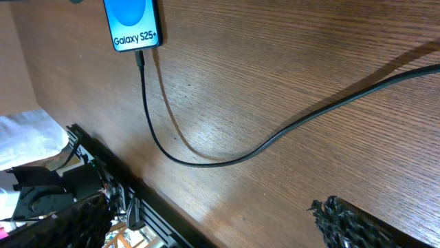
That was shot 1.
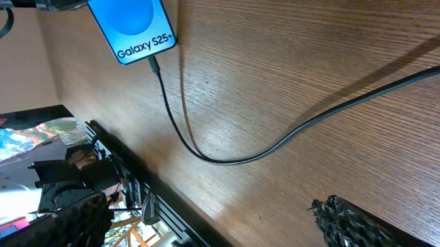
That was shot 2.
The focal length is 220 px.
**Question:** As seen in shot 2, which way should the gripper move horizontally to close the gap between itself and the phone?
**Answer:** left

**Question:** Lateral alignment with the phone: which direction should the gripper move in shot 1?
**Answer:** left

